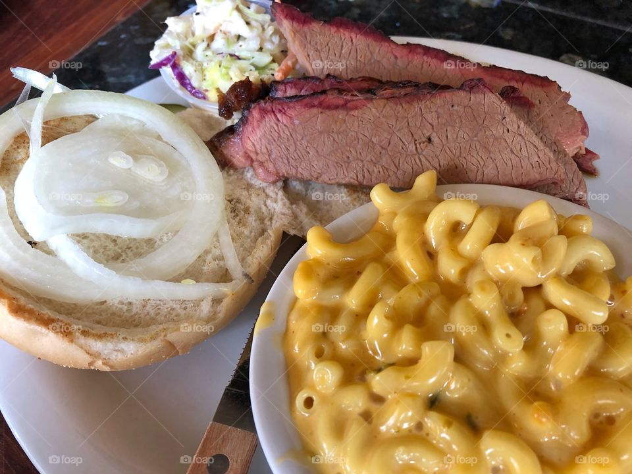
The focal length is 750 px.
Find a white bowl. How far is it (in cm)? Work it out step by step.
Position in the image: (185, 92)
Edges: (180, 14), (194, 106)
Size in pixels = √((194 − 180)² + (106 − 14)²) = 93 px
True size ≈ 4.5 cm
Distance = focal length × true size ÷ size in pixels = 750 × 4.5 ÷ 93 = 36.3 cm
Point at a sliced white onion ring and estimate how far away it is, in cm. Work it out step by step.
Position in the image: (172, 135)
Edges: (73, 92), (211, 240)
Size in pixels = √((211 − 73)² + (240 − 92)²) = 202 px
True size ≈ 8.2 cm
Distance = focal length × true size ÷ size in pixels = 750 × 8.2 ÷ 202 = 30.4 cm
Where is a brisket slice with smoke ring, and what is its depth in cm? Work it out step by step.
Position in the image: (390, 137)
Edges: (216, 135), (548, 148)
Size in pixels = √((548 − 216)² + (148 − 135)²) = 332 px
True size ≈ 13.8 cm
Distance = focal length × true size ÷ size in pixels = 750 × 13.8 ÷ 332 = 31.2 cm
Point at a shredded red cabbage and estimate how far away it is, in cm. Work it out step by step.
Position in the image: (185, 81)
Edges: (171, 62), (202, 99)
Size in pixels = √((202 − 171)² + (99 − 62)²) = 48 px
True size ≈ 2.3 cm
Distance = focal length × true size ÷ size in pixels = 750 × 2.3 ÷ 48 = 35.9 cm
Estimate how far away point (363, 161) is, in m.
0.317
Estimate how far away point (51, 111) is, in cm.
30.4
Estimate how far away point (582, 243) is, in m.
0.254
